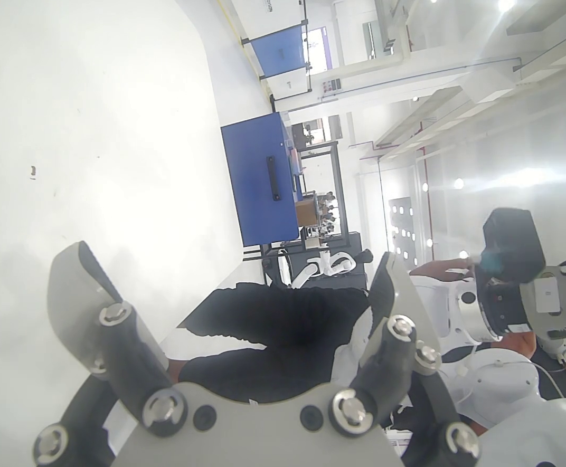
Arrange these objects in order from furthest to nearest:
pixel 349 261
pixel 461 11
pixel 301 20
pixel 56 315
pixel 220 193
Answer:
pixel 461 11 > pixel 301 20 > pixel 349 261 > pixel 220 193 > pixel 56 315

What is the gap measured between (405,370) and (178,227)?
380 mm

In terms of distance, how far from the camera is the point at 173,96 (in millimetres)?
440

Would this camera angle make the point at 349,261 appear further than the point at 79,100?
Yes

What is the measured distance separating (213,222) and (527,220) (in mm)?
473

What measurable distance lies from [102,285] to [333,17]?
764.7 centimetres

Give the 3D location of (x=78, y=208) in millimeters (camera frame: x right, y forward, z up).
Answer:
(-192, 218, 24)

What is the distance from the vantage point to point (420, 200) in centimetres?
733.0

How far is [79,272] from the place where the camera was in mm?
76

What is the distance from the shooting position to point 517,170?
4837mm

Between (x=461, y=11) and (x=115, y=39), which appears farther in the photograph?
(x=461, y=11)

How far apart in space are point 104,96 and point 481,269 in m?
0.456

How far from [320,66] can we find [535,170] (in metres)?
4.752

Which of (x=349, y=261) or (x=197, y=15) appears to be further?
(x=349, y=261)

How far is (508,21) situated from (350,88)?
8.945 ft

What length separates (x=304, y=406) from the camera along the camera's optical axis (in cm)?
6.0

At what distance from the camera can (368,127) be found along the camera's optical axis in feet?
23.559

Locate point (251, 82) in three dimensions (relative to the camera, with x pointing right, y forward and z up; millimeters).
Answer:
(-556, 4409, 2643)

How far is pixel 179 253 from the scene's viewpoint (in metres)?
0.380

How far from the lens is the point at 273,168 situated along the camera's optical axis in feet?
2.588

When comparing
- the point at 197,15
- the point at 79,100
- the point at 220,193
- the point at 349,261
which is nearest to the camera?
the point at 79,100

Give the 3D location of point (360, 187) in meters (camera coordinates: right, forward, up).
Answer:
(2.242, 7.582, 1.346)

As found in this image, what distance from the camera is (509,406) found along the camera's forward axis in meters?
0.400
